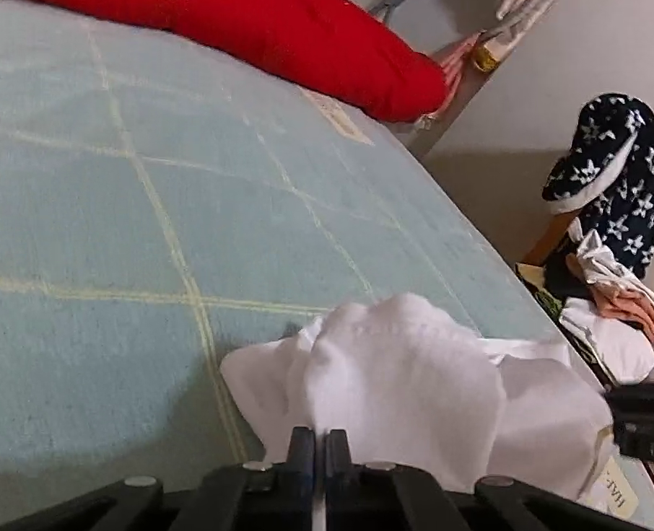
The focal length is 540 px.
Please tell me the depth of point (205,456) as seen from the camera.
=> 21.3 centimeters
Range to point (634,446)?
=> 27.9 centimeters
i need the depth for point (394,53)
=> 91.4 centimeters
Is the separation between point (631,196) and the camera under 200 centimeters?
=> yep
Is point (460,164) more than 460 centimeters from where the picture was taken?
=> nope
